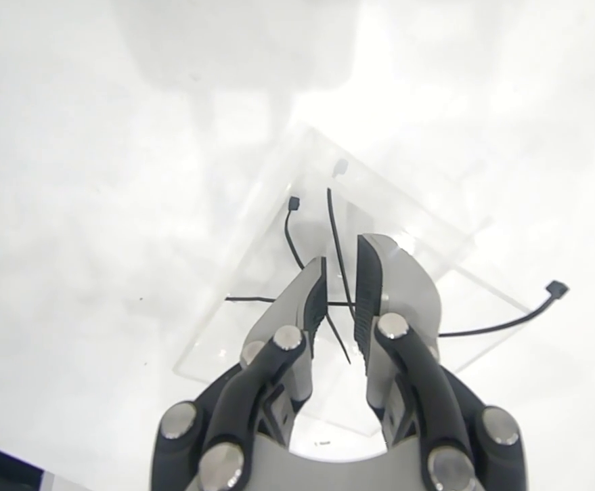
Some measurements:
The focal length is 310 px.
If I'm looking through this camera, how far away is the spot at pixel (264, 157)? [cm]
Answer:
Roughly 11.8 centimeters
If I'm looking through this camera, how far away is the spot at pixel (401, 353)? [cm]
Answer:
Roughly 7.6 centimeters
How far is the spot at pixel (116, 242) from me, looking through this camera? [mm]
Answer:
Roughly 142 millimeters
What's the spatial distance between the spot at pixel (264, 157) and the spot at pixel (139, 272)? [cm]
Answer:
Roughly 8.2 centimeters
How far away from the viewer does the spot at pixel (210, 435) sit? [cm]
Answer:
Roughly 6.6 centimeters
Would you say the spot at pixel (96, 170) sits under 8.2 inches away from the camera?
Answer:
Yes
